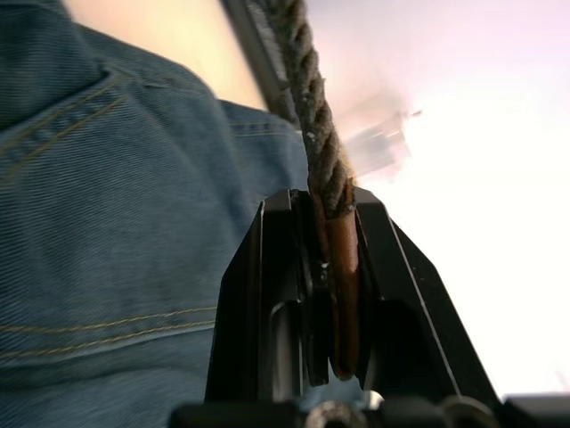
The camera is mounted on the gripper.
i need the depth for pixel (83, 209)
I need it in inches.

5.1

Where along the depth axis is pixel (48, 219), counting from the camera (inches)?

4.5

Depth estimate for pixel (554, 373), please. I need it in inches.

18.8

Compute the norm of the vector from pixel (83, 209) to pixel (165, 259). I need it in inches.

1.7

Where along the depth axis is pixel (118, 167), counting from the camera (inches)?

6.0

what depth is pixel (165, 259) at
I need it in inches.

6.2

